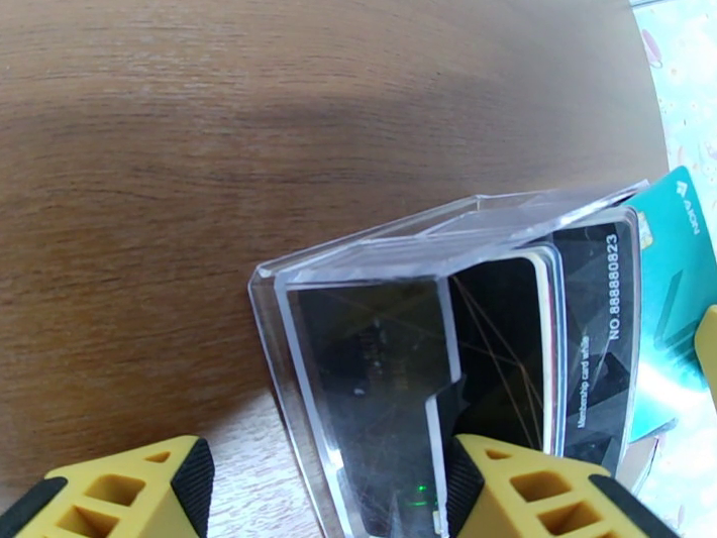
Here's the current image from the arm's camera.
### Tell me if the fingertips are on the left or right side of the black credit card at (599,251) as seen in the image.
Left.

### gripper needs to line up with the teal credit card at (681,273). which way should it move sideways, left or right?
Right.

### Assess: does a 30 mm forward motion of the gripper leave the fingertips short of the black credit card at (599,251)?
Nope.

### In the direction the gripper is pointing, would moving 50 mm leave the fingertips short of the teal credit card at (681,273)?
Nope.

